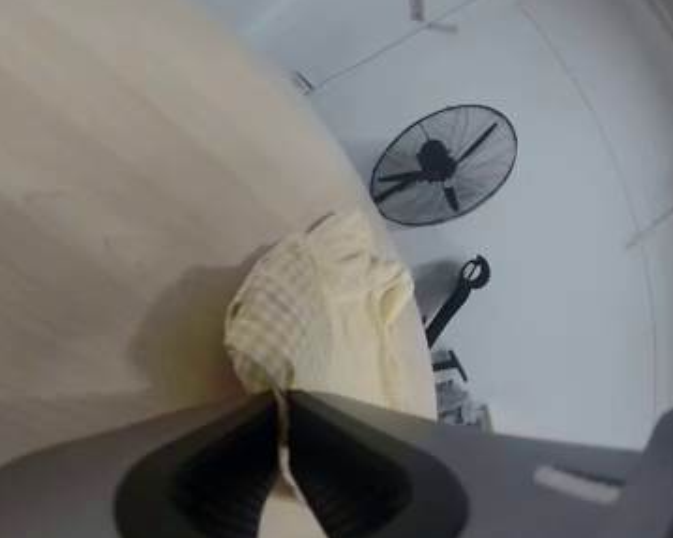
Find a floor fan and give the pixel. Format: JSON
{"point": [443, 164]}
